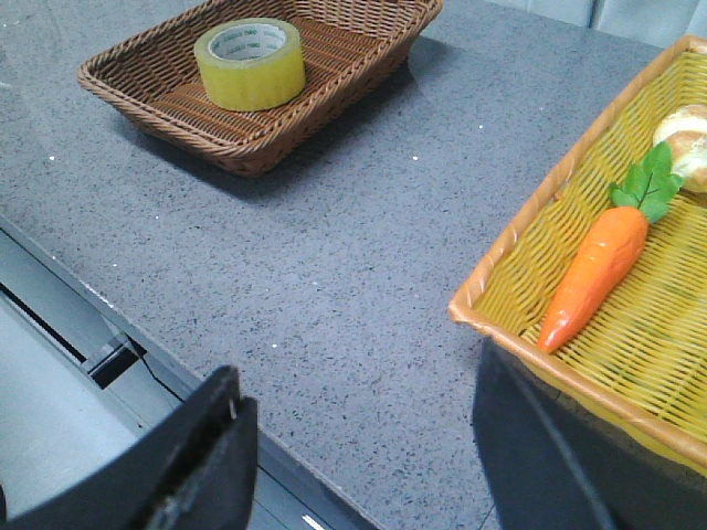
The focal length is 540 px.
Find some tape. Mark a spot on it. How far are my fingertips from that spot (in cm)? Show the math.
Where the fingertips would meet: at (363, 401), depth ~ 11.7 cm
Tape: at (249, 82), depth ~ 54.3 cm
Forward = object depth - fingertip depth = 54.3 - 11.7 = 42.6 cm
Right of the fingertips ~ -10.3 cm
Down from the fingertips ~ -20.1 cm
Straight-line distance = sqrt(forward**2 + right**2 + down**2) = sqrt(42.6**2 + (-10.3)**2 + (-20.1)**2) = 48.2 cm
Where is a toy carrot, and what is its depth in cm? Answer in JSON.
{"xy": [612, 245], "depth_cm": 38.9}
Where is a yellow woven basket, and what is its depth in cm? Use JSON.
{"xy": [634, 367], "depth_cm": 36.1}
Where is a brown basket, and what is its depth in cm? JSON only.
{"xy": [357, 41], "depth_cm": 67.0}
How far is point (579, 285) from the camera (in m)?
0.37
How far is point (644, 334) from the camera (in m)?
0.38
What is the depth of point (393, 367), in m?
0.38
